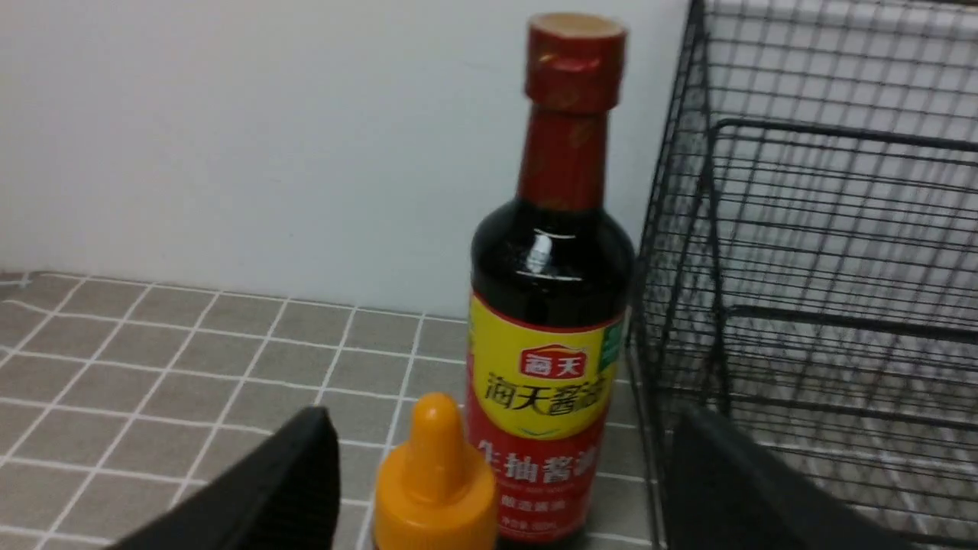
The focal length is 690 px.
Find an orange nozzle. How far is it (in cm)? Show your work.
Position in the image: (435, 482)
Edges: (379, 471), (492, 471)
Apparent size = 492 - 379 = 113 px
Physical size ≈ 2.9 cm
Distance = focal length × physical size / apparent size = 690 × 2.9 / 113 = 17.7 cm
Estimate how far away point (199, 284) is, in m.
0.517
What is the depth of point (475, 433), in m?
0.300
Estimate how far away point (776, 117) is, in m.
0.393
